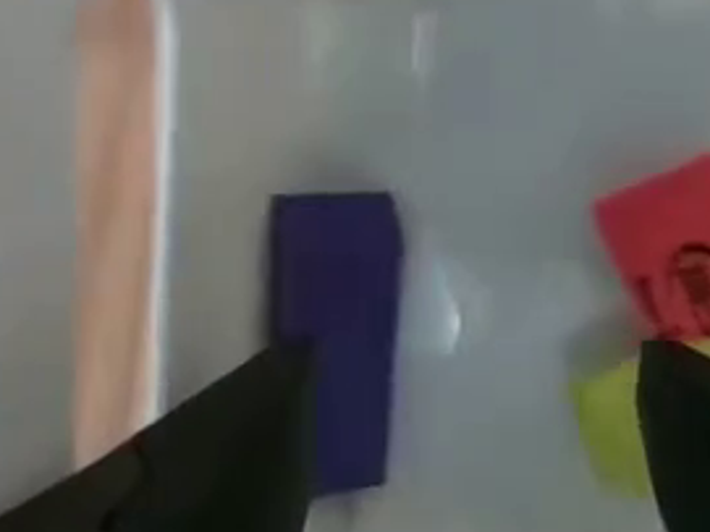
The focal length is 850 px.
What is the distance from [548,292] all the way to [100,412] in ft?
0.26

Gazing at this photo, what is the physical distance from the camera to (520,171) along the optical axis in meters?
0.13

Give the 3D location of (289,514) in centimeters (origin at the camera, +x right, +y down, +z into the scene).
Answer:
(-0.7, 2.6, 9.2)

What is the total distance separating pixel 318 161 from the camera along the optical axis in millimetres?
134

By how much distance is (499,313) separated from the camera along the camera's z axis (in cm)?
13.7

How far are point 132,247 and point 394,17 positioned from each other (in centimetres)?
5.7

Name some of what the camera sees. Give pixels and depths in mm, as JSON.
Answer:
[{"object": "purple eraser", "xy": [336, 331], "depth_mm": 139}]

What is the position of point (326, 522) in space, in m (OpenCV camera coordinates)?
(-0.005, 0.046, 0.154)

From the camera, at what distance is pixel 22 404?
15.5 centimetres

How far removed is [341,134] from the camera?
0.13 metres

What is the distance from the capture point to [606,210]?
0.412ft

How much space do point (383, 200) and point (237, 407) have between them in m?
0.06

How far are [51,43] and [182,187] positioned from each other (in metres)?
0.03

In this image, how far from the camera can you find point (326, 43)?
128mm

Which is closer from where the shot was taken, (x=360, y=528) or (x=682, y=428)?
(x=682, y=428)

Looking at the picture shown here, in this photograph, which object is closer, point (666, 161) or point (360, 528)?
point (666, 161)

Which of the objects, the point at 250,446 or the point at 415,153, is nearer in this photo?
the point at 250,446

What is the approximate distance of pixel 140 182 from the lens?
0.456 ft
